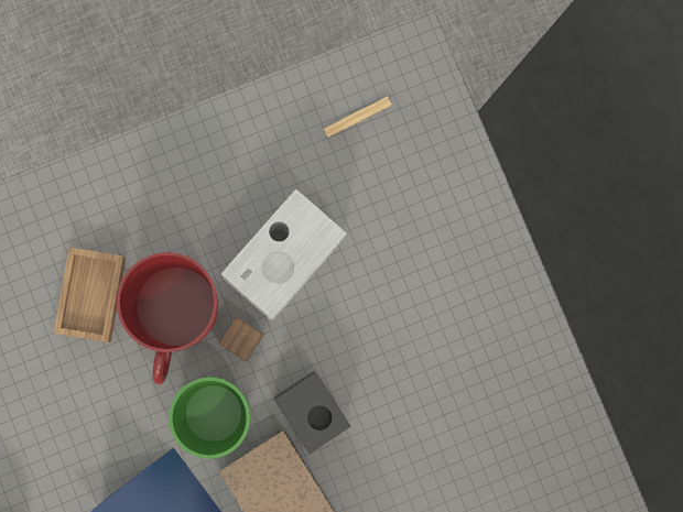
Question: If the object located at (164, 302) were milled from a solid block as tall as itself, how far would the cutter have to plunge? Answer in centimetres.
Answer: 8.4

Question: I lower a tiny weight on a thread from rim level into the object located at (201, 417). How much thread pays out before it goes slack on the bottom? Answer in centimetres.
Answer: 6.0

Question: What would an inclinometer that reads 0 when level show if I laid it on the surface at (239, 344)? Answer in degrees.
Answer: 0

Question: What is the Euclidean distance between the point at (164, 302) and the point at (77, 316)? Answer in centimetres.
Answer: 9.0

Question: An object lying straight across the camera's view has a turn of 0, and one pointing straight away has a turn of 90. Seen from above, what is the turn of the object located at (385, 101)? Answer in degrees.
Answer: 28

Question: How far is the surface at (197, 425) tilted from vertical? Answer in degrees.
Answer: 89

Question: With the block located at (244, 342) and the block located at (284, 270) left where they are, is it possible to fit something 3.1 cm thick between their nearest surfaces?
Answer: no

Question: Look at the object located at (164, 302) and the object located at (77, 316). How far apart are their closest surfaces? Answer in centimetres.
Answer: 1.7

